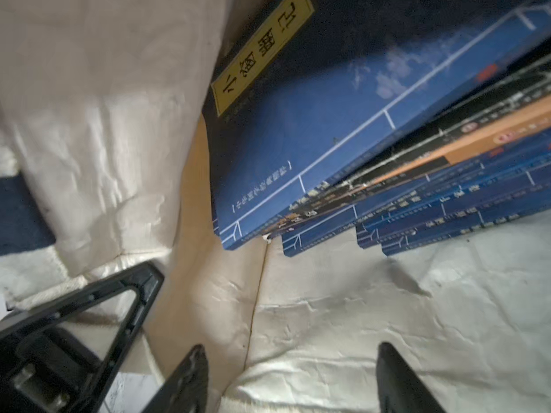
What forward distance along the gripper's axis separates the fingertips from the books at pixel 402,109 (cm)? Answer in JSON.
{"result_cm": 6.1}
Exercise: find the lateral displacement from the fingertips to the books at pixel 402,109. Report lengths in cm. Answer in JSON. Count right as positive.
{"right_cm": 4.4}
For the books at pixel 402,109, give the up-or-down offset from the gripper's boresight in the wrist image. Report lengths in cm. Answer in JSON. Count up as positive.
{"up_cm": 6.0}
